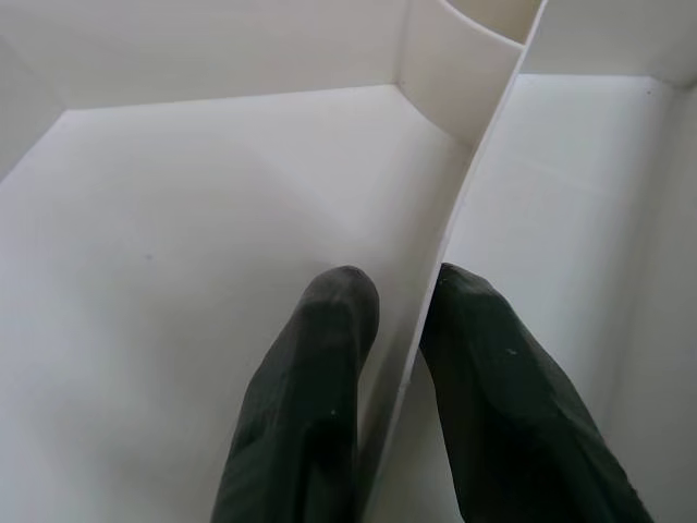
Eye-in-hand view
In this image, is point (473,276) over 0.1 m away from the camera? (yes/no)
No.
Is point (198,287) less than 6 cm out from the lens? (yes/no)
No.
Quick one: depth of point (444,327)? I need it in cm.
7.5 cm.
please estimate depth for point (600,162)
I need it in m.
0.147 m.
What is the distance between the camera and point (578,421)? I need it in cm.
5.9 cm.
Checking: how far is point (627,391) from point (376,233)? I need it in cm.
7.8 cm.
